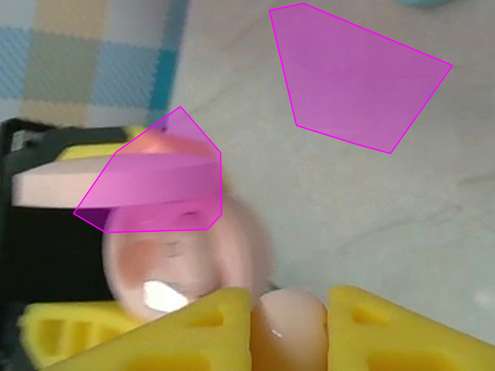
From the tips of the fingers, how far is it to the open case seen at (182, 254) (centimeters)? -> I estimate 6.2 cm.
